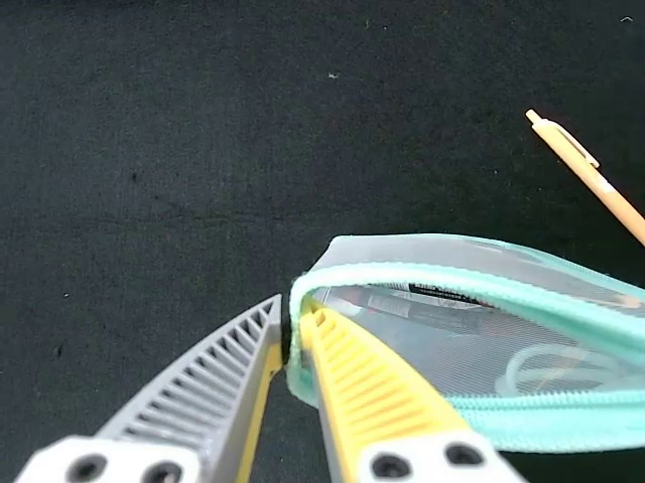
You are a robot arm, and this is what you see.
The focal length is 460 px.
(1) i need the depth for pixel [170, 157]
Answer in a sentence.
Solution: The camera is separated from pixel [170, 157] by 28.4 centimeters.
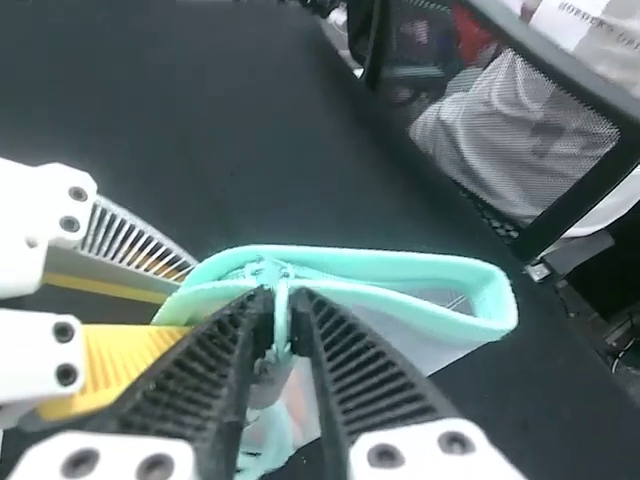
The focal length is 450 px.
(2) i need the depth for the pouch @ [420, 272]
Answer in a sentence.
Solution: The camera is separated from the pouch @ [420, 272] by 17.4 centimeters.
